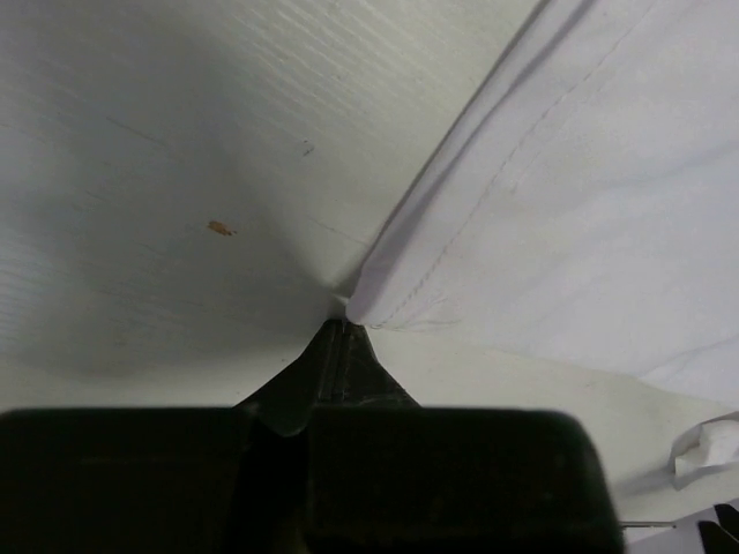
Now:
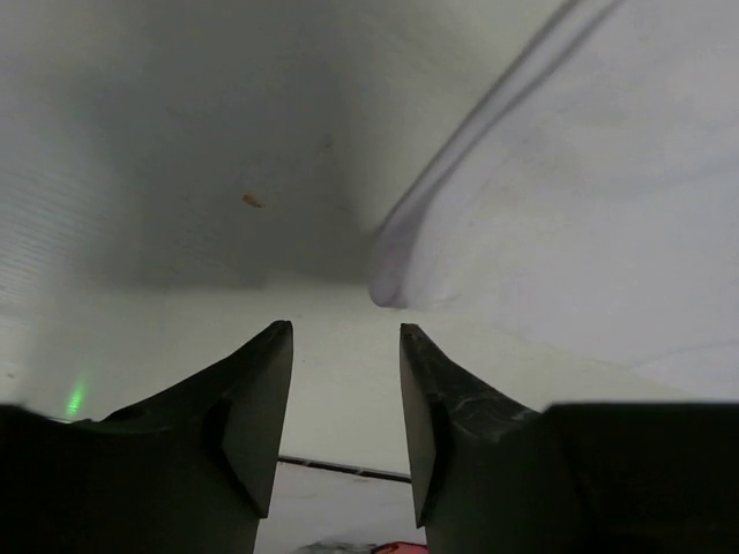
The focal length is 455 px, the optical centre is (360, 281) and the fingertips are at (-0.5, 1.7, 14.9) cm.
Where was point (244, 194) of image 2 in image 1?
[209, 221]
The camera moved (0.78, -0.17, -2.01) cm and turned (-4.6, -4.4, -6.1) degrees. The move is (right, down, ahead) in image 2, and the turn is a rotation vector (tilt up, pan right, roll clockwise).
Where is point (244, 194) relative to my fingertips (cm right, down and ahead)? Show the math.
In image 1: (209, 221)
Lens distortion: small
Without the rotation = (209, 221) rotated by (4.6, 4.4, 6.1) degrees = (254, 171)
Disparity in y = 171 − 194 = -23 px
Pixels from centre = 171 − 281 = -110 px
Depth = (focal length × move down − pixels from centre × move ahead) ÷ disparity = (455 × (-0.17) − (-110) × (-2.01)) ÷ (-23) = (-77.35 − 221.1) ÷ (-23) = -298.45 ÷ (-23) = 13.0 cm
Right of the camera = (x − centre x) × depth ÷ focal length = (244 − 360) × 13.0 ÷ 455 = -3.3 cm
Down from the camera = (y − centre y) × depth ÷ focal length = (194 − 281) × 13.0 ÷ 455 = -2.5 cm
From the fingertips = (right, down, depth) − fingertips = (-3.3, -2.5, 13.0) − (-0.5, 1.7, 14.9) = (-2.8, -4.2, -1.9) cm
Between the fingers? no
